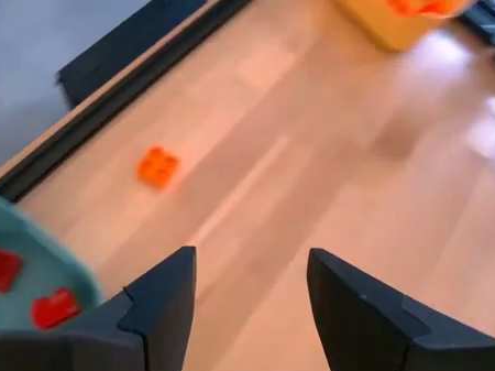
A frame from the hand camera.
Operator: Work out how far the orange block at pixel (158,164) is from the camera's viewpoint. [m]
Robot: approx. 0.363 meters
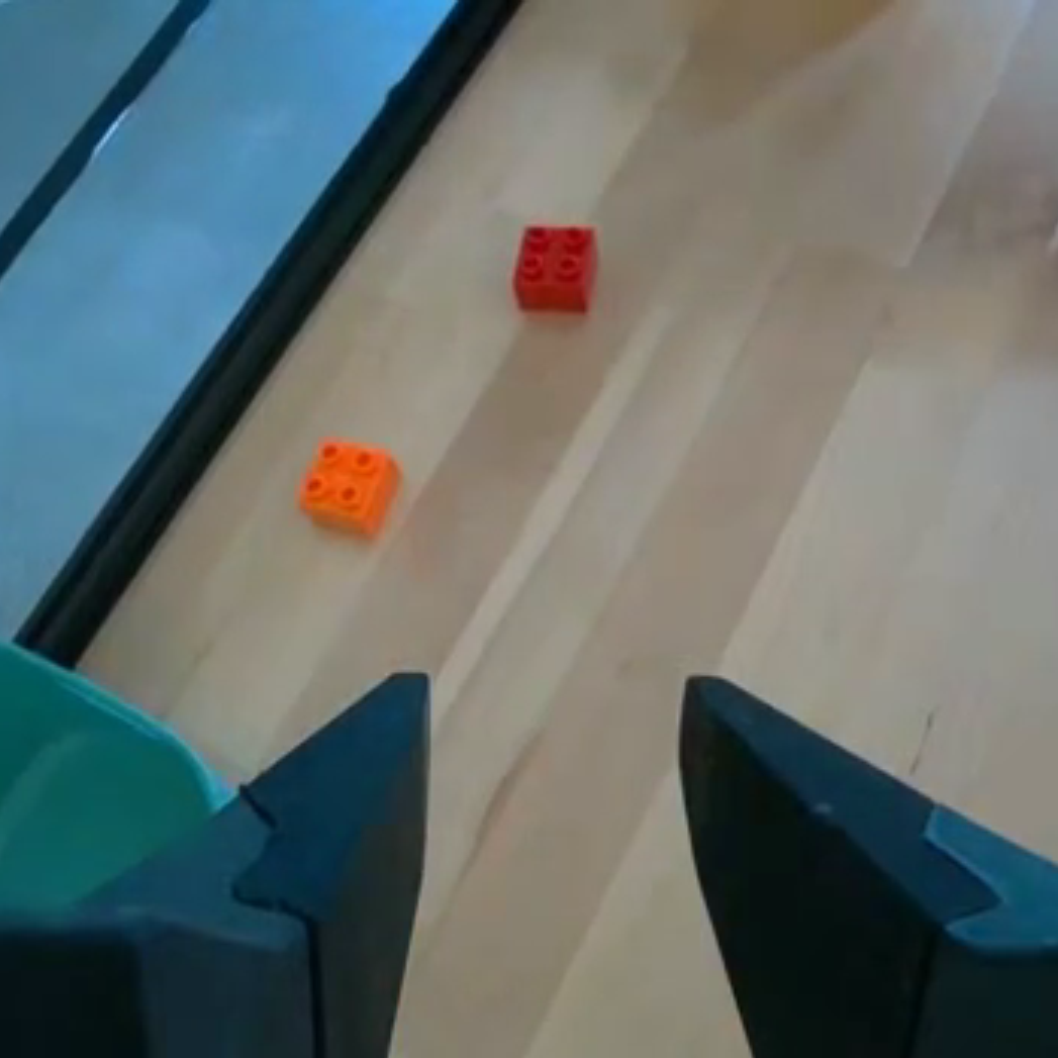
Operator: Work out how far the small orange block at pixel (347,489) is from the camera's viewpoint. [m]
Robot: approx. 0.410 meters
